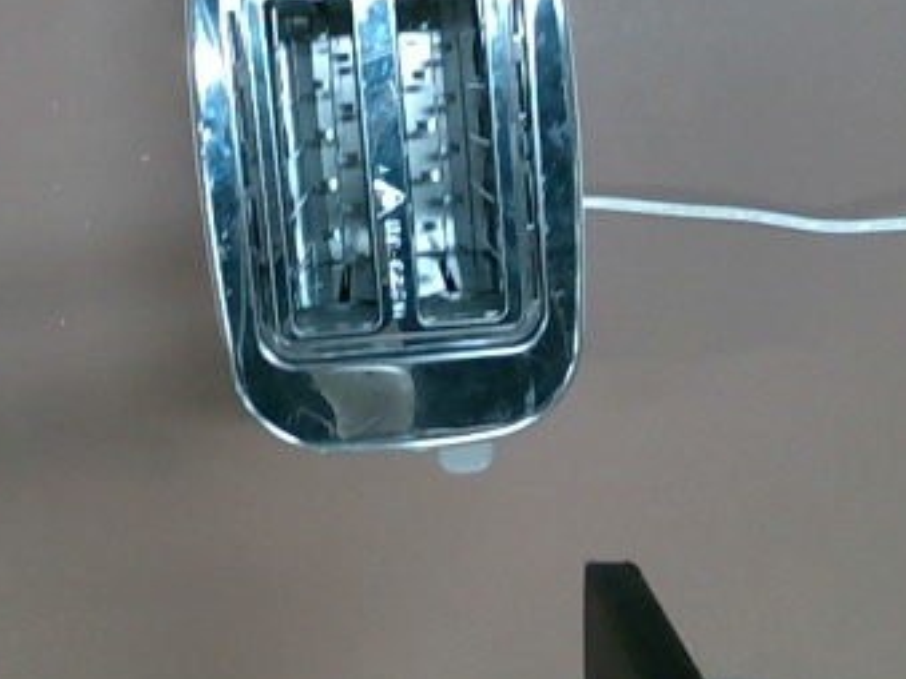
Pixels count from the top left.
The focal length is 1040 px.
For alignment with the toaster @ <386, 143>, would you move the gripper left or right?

right

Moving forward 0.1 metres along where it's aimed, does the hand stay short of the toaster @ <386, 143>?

yes

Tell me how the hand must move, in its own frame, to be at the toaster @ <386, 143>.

0.029 metres right / 0.055 metres up / 0.269 metres forward

